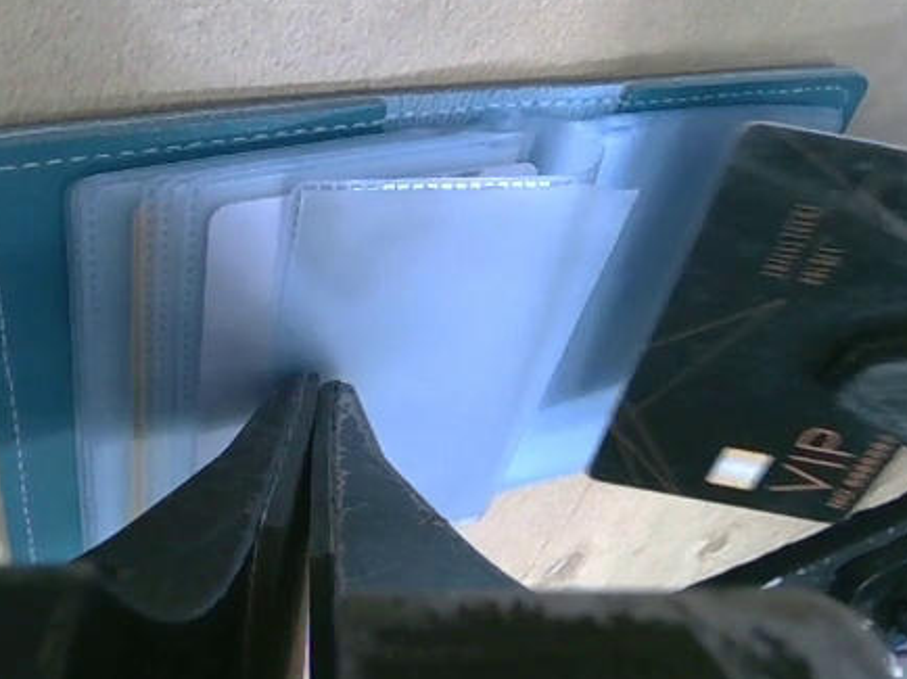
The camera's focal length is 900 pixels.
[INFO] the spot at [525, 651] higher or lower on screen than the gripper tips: lower
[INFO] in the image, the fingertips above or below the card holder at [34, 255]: below
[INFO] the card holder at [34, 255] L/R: left
